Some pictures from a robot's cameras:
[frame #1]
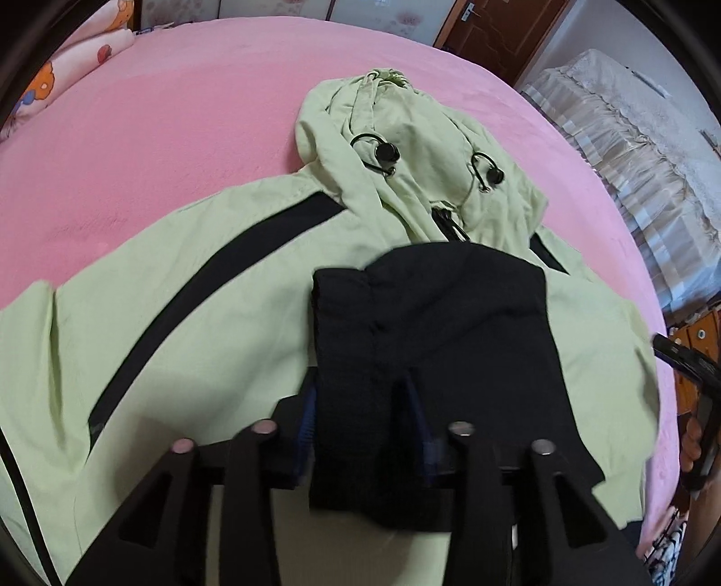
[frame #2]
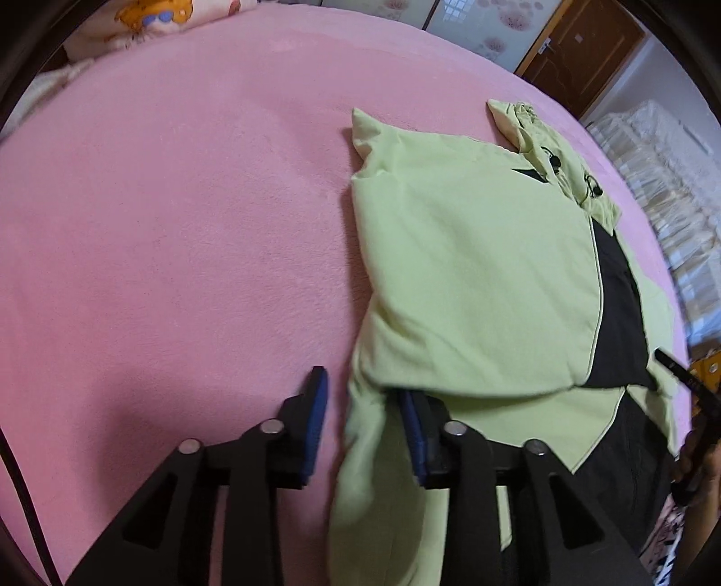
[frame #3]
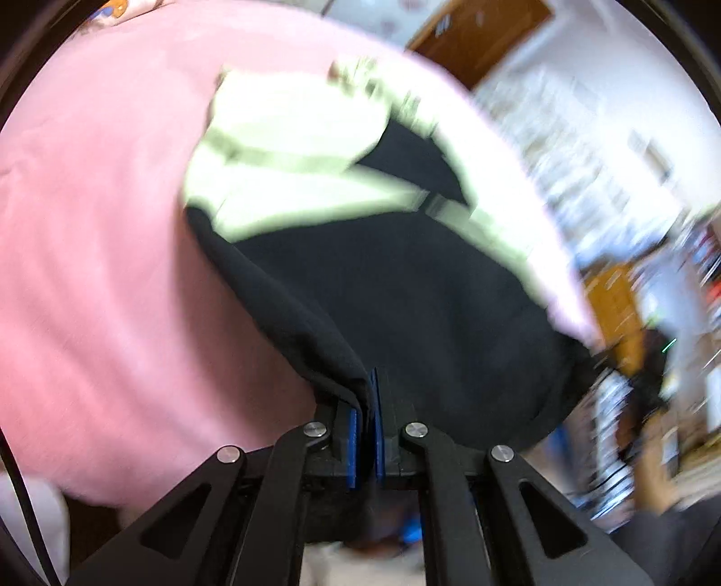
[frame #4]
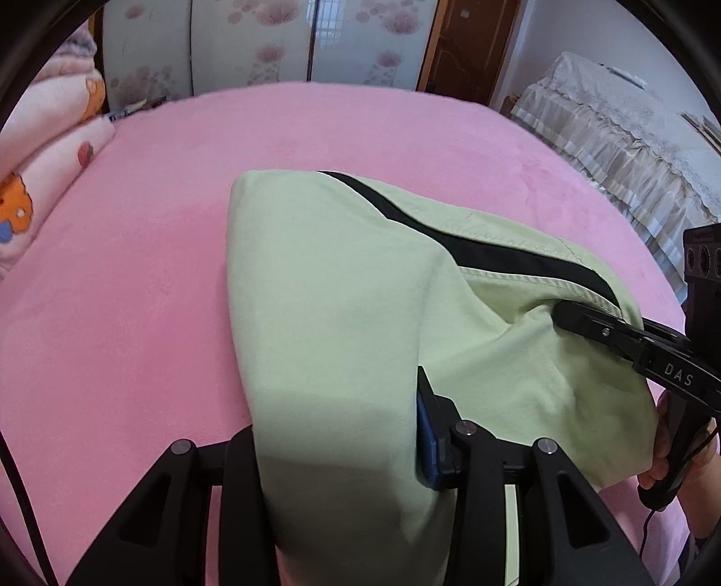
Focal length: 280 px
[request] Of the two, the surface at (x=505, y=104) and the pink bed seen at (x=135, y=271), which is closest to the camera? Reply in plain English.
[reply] The pink bed seen at (x=135, y=271) is closer.
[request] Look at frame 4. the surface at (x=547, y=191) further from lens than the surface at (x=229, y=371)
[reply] Yep
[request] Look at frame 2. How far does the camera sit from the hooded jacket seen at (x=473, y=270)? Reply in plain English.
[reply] 14.2 centimetres.
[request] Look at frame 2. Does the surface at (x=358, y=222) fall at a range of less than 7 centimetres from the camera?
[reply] Nope
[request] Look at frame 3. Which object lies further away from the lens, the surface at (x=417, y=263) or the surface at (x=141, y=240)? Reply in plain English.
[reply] The surface at (x=417, y=263) is the more distant one.
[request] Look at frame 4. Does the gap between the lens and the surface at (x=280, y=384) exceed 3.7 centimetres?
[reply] Yep
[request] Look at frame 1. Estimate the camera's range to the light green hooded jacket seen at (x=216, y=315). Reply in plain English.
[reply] That's 10.4 centimetres.
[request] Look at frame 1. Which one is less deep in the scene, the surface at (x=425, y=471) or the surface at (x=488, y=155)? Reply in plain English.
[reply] It's the surface at (x=425, y=471).
